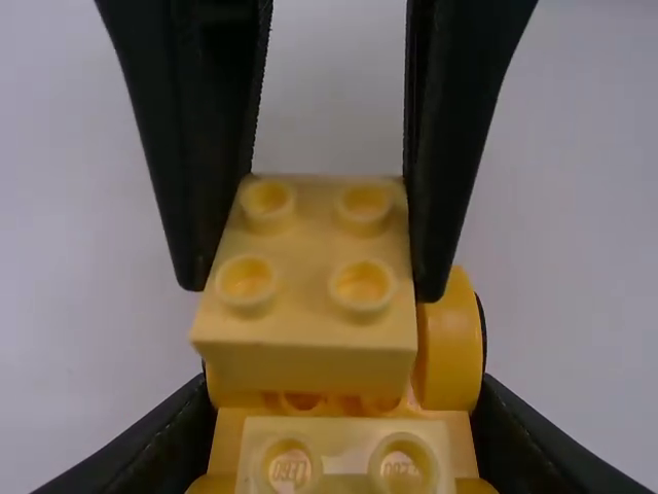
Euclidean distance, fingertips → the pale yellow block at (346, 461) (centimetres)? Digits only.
3.6
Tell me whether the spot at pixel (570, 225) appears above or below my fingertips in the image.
above
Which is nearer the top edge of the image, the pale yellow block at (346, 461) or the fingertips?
the fingertips
